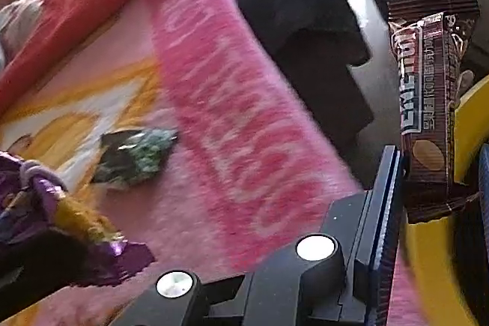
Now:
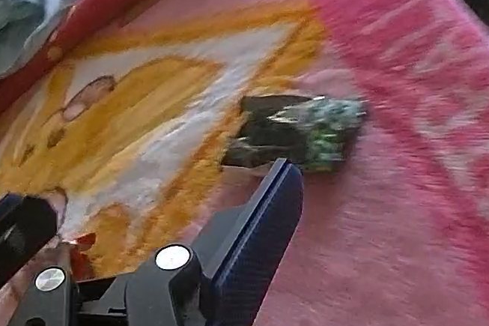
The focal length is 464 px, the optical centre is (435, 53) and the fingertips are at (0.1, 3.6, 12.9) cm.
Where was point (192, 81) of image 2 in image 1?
[80, 130]
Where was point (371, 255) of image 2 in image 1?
[170, 232]
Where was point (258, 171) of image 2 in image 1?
[110, 185]
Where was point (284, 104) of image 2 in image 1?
[128, 136]
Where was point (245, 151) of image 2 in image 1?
[103, 172]
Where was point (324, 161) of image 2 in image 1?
[146, 172]
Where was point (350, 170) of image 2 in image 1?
[163, 177]
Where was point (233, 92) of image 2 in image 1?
[102, 134]
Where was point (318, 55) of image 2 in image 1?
[156, 99]
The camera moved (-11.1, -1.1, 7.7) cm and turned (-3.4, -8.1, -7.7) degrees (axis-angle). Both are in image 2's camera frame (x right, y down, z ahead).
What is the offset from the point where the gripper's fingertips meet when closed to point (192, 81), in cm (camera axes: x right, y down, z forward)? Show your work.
Same point in image 1: (80, 130)
Lens distortion: too large to triangulate
Depth by eye ~ 30.6 cm
Right of the camera ~ -17.8 cm
Down from the camera ~ 2.1 cm
From the fingertips = (right, down, depth) - fingertips = (-17.8, 2.1, 30.6) - (0.1, 3.6, 12.9) = (-17.9, -1.5, 17.7) cm
Would the fingertips close on that exact spot? no
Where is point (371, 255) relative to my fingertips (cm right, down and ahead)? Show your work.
Same point in image 1: (170, 232)
Lens distortion: too large to triangulate
Depth by eye ~ 17.9 cm
Right of the camera ~ -2.7 cm
Down from the camera ~ 8.5 cm
From the fingertips = (right, down, depth) - fingertips = (-2.7, 8.5, 17.9) - (0.1, 3.6, 12.9) = (-2.8, 4.9, 5.0) cm
Would the fingertips close on that exact spot? no
